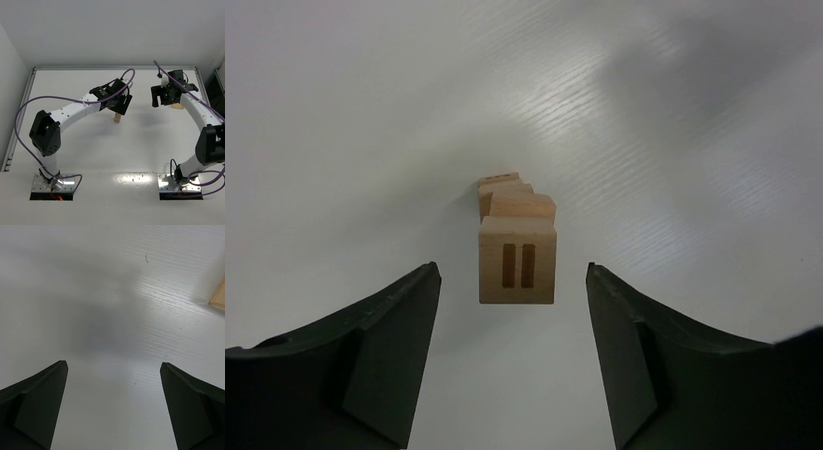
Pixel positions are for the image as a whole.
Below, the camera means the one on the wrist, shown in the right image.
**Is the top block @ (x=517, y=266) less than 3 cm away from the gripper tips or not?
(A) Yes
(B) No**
A

